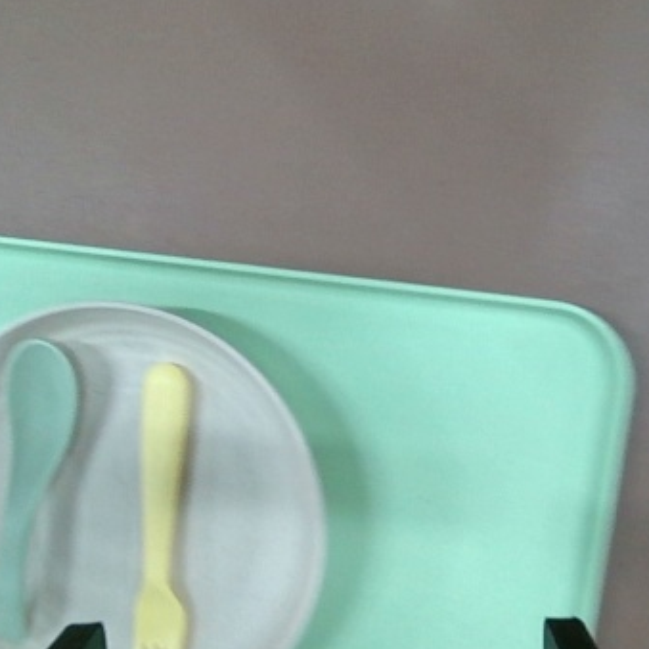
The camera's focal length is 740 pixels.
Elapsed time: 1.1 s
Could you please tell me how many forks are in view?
There is one fork in view.
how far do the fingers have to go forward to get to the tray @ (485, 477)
16.9 cm.
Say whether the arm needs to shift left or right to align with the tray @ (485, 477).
Right.
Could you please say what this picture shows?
It shows a light grey plate with a spoon and a fork on it, resting on a mint green tray.
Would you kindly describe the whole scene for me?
A mint green tray with rounded corners lies on a plain brownish-grey surface. On it sits a pale grey round plate holding a blue-green spoon and a yellow fork. Two dark tips, likely part of the gripper, show at the bottom edge.
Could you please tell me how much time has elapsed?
The elapsed time is 1.1 s.
